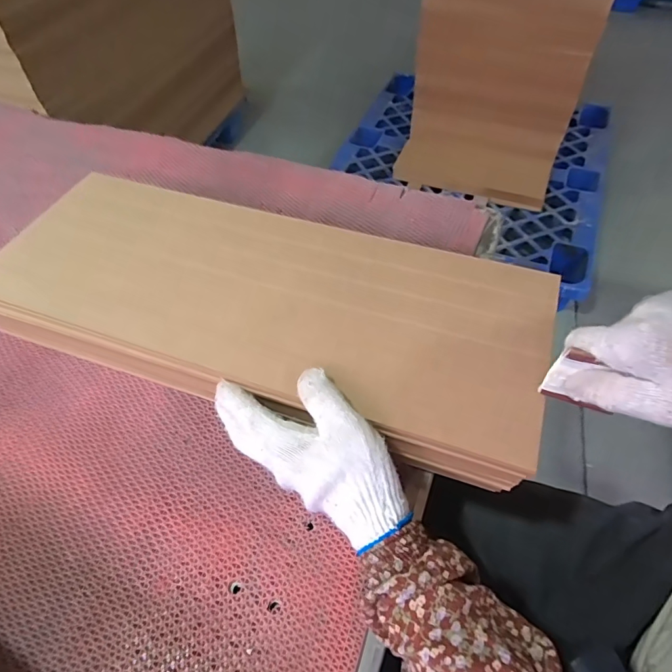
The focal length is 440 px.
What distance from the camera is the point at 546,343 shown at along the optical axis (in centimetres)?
37.1

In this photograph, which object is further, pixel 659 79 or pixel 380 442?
pixel 659 79

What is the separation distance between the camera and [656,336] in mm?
275

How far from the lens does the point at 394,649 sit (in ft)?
0.868

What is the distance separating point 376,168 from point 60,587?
160.0cm

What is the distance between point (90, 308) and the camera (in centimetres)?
39.4

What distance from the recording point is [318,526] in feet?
1.145

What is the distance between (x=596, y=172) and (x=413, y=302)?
1.556 meters

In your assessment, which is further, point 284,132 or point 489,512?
point 284,132

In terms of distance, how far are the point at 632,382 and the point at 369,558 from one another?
0.209 meters

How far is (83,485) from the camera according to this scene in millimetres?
369

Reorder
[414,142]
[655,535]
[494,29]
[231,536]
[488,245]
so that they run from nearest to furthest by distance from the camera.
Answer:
[231,536] < [655,535] < [488,245] < [494,29] < [414,142]

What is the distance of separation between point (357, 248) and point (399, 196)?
20.5cm

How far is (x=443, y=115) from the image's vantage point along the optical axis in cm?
155.5

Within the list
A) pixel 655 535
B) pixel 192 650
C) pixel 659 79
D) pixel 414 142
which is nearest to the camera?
pixel 192 650

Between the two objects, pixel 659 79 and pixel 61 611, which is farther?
pixel 659 79

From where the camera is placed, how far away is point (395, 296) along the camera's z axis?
1.348 feet

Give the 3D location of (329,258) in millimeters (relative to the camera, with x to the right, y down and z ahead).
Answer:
(-7, -75, 441)

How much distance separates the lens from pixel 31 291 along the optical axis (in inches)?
15.86

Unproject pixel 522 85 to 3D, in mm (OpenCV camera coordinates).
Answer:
(567, -758, 1431)

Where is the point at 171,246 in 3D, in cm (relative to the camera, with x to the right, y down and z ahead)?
(-16.9, -9.1, 45.4)

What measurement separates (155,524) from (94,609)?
2.80 inches

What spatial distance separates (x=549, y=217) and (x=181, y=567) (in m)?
1.527
